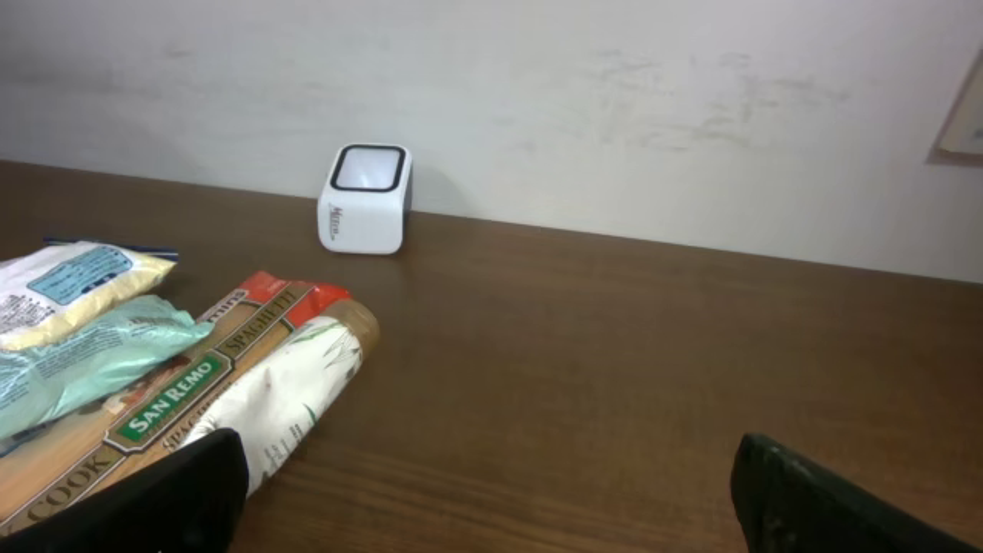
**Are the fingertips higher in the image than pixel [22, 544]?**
Yes.

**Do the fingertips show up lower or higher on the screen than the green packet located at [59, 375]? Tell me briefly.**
The fingertips are lower in the image.

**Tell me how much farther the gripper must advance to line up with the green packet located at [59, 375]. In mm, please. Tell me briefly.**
Something like 153 millimeters.

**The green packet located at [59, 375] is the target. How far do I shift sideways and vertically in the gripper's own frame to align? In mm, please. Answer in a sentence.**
It's 239 millimeters to the left and 94 millimeters down in the gripper's frame.

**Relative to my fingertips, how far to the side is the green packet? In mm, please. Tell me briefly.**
239 millimeters to the left, approximately.

